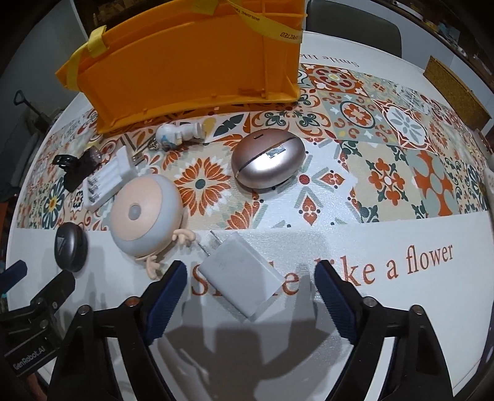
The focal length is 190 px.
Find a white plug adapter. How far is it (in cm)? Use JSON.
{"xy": [243, 283], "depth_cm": 11.0}
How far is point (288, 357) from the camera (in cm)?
10.8
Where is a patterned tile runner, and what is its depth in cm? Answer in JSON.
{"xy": [385, 129], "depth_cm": 18.0}
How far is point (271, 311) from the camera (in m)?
0.12
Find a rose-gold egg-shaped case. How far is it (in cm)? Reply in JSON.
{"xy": [267, 161], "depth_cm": 13.5}
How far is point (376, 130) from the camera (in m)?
0.18
